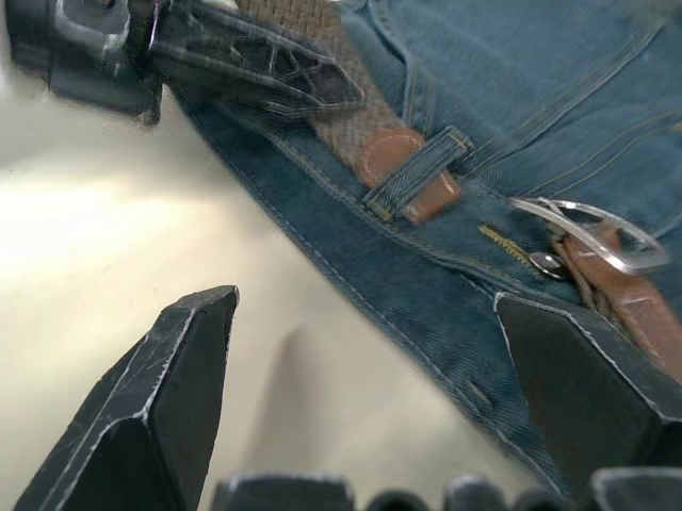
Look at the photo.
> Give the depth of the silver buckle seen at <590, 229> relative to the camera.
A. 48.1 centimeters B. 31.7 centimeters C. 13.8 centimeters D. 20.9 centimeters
C.
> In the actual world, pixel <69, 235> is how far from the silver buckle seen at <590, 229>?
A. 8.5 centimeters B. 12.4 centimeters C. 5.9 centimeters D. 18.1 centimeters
D.
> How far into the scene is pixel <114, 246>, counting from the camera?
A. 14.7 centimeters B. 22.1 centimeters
A.
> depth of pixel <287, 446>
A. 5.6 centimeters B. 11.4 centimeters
B.
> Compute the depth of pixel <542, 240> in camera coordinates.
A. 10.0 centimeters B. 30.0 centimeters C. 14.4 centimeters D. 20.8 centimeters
C.
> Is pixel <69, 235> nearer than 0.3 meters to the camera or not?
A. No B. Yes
B.
